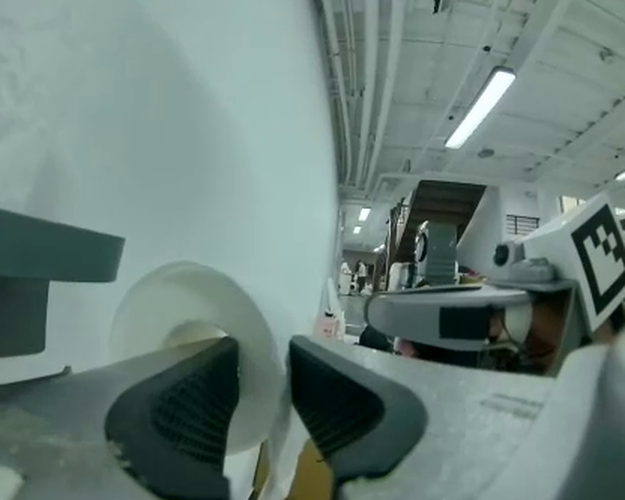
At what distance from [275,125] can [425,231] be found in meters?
3.416

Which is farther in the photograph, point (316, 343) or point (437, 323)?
point (437, 323)

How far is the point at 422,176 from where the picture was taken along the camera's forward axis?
3293mm

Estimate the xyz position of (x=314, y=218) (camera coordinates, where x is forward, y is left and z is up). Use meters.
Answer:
(1.371, -0.017, 0.188)

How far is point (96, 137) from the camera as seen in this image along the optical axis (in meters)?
0.109

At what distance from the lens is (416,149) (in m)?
2.962

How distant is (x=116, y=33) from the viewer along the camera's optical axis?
0.294 feet

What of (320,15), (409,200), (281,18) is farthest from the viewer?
(409,200)

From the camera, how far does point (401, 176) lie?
10.801 feet

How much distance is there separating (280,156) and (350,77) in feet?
4.926

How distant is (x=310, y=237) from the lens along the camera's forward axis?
1.265m

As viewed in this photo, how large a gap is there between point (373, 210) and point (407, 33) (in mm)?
3949

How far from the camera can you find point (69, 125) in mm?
84

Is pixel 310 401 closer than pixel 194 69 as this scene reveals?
Yes

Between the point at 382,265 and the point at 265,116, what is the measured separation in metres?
5.693

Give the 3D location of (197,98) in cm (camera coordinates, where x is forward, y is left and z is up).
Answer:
(21.9, 13.7, 19.1)

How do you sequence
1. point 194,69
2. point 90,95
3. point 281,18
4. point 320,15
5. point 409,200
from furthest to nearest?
point 409,200 > point 320,15 > point 281,18 > point 194,69 > point 90,95

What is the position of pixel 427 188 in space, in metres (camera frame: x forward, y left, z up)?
(3.643, -1.932, 0.956)

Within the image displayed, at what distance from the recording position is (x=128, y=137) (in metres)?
0.138

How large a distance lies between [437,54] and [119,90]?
236.5cm

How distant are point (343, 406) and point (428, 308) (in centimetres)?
8.5

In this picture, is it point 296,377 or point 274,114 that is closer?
point 296,377

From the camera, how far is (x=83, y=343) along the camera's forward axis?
12.3cm
